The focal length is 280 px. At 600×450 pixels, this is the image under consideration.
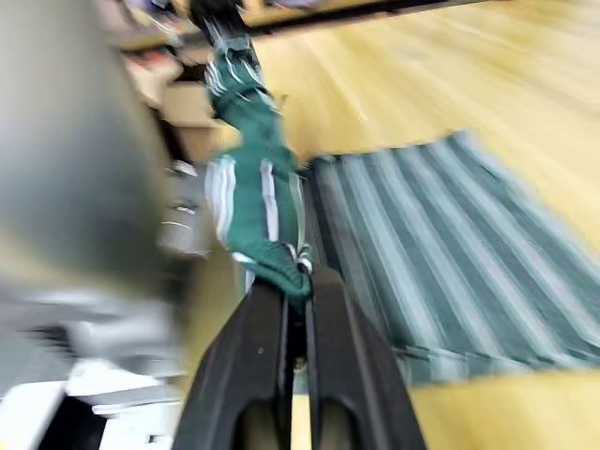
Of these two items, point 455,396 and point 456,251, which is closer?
point 455,396

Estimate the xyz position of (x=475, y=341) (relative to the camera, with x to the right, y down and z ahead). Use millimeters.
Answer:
(119, 67, 192)

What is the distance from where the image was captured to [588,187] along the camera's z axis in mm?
265

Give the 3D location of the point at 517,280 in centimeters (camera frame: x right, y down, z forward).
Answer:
(16.5, 2.9, 21.5)

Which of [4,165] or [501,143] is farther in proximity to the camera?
[501,143]

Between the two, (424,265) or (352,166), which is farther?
(352,166)

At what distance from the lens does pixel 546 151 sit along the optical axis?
312 millimetres

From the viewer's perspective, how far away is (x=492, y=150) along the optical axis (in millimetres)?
329

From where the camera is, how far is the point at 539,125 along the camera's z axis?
34.8 cm

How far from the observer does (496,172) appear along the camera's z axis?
302 millimetres

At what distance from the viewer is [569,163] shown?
0.956 feet

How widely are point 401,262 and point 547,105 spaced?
1.127 ft

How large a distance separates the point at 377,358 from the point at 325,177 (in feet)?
0.986

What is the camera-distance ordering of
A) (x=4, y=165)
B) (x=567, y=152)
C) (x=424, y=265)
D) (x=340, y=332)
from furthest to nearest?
(x=567, y=152)
(x=424, y=265)
(x=4, y=165)
(x=340, y=332)

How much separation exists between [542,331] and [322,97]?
0.467 meters

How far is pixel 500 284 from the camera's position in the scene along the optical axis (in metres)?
0.216

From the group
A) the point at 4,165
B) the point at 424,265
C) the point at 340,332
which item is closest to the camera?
the point at 340,332

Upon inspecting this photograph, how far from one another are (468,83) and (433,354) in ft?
1.525

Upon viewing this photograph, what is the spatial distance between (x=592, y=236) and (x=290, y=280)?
0.286 metres

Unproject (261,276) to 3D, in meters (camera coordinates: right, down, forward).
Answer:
(-0.010, 0.009, 0.076)

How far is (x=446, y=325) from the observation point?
0.663ft

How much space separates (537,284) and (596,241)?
2.79 inches

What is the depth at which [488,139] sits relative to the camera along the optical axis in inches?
13.64
